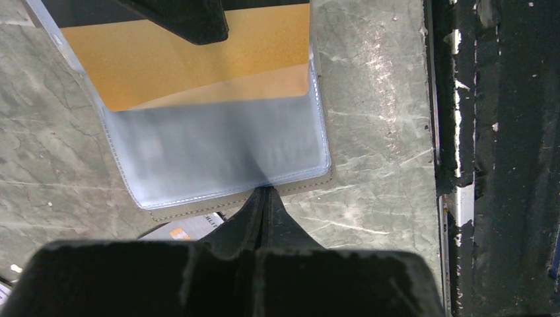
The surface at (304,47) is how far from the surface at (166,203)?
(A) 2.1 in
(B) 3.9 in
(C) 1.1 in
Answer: B
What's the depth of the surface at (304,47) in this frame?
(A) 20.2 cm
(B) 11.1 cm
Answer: B
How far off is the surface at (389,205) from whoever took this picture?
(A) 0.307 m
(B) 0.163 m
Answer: B
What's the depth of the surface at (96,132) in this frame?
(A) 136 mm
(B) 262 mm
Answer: A
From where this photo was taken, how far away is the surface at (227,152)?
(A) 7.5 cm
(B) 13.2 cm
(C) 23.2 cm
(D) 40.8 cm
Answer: B
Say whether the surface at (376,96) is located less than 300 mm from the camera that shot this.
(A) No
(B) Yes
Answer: B
